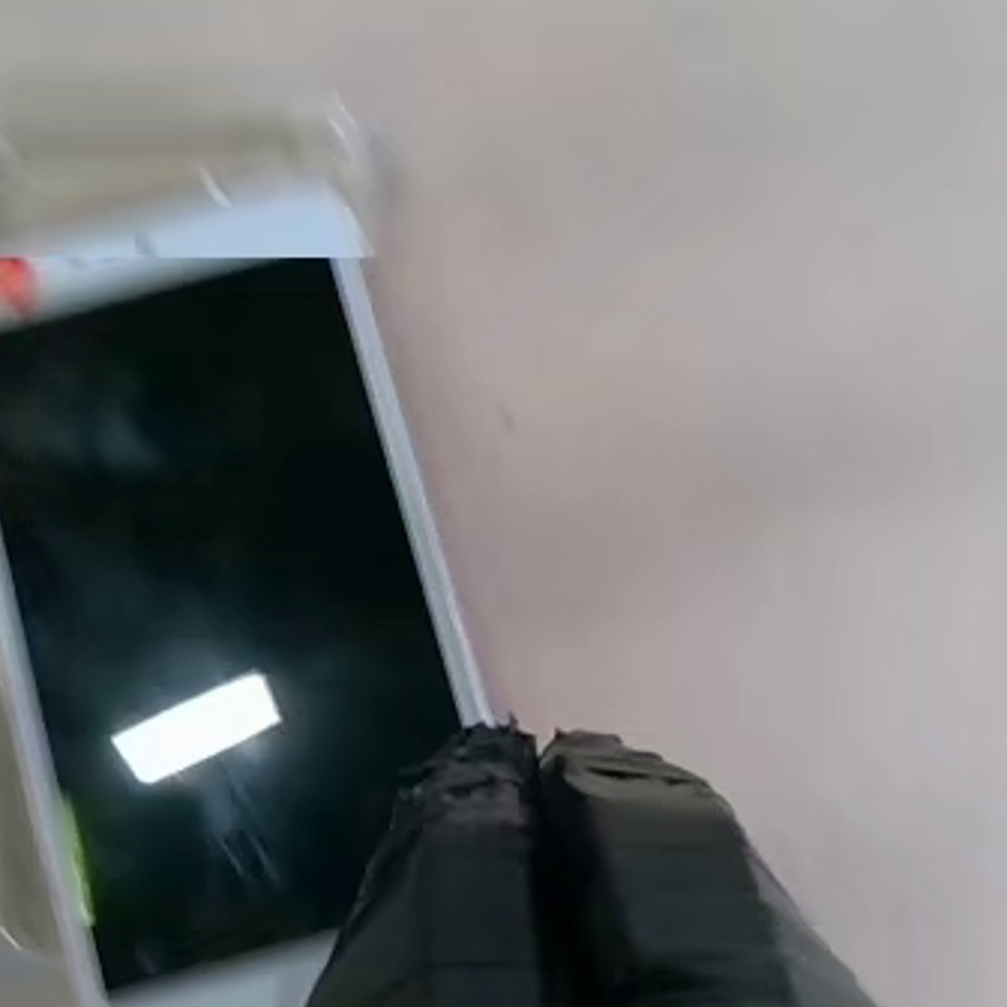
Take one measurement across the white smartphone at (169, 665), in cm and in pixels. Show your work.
Physical span: about 6.1 cm
Edge pixels: (6, 704), (453, 600)
Span in the image = sqrt((453 - 6)^2 + (704 - 600)^2) = 459 px
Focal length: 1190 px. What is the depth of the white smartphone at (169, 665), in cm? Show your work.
Depth = focal length * physical span / span in the image = 1190 * 6.1 / 459 = 15.8 cm
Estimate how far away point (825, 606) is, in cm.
17.3
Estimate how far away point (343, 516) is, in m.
0.160
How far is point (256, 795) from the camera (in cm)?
15.5
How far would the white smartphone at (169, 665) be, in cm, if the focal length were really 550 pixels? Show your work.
Depth = focal length * physical span / span in the image = 550 * 6.1 / 459 = 7.3 cm
